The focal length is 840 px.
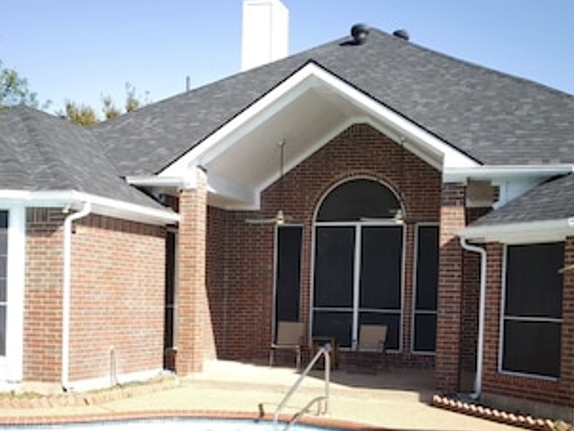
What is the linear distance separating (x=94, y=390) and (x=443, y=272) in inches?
253

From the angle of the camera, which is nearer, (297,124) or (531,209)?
(531,209)

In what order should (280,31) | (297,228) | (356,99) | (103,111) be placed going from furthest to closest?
(103,111) → (280,31) → (297,228) → (356,99)

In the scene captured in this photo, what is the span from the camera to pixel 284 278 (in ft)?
63.7

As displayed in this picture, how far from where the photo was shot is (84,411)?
12.3m

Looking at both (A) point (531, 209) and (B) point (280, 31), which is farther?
(B) point (280, 31)

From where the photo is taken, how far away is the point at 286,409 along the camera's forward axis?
13.2 metres

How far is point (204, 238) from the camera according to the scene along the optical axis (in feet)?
55.4

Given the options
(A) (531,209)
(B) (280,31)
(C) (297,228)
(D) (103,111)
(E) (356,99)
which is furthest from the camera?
(D) (103,111)

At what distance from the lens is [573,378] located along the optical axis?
12078 mm

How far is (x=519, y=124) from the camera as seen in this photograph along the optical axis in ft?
53.5

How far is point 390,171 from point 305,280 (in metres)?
3.10

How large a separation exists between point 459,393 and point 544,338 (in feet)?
7.45

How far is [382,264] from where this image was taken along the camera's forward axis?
18.8 meters

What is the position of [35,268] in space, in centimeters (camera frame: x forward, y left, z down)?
(1355, 413, 87)

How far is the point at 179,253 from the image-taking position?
16661 mm

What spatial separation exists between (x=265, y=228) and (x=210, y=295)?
2018mm

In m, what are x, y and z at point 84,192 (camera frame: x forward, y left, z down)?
(13.54, 3.28, -0.36)

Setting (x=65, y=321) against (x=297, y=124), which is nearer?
(x=65, y=321)

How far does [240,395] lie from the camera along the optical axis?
14.5 m

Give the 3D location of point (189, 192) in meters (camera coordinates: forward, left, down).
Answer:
(16.57, 1.93, -0.43)

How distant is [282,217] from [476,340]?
5308mm

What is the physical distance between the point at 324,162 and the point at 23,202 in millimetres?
7860
